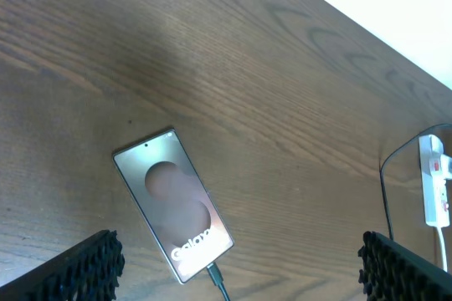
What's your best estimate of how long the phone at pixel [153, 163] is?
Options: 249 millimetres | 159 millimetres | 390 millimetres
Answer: 159 millimetres
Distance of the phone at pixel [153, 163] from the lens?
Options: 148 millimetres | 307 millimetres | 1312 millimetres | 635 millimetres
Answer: 307 millimetres
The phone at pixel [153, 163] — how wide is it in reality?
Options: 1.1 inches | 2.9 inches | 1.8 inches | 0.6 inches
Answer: 2.9 inches
